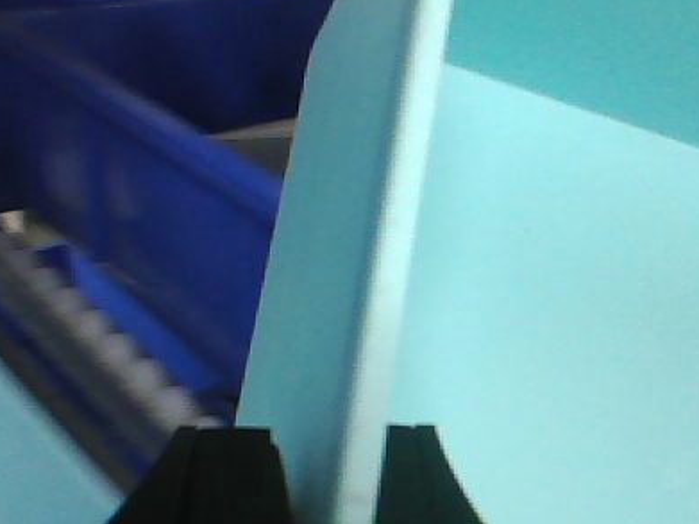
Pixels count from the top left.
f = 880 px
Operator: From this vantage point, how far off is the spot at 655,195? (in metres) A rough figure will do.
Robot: Somewhere near 0.24 metres.
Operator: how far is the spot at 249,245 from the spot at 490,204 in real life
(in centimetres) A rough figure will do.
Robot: About 30 centimetres apart.
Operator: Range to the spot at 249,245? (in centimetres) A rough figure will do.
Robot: 50 centimetres, roughly.
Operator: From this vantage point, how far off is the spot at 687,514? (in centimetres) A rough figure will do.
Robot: Approximately 21 centimetres.
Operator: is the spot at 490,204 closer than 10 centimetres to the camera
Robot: no
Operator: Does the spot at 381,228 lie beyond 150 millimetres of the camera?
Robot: no
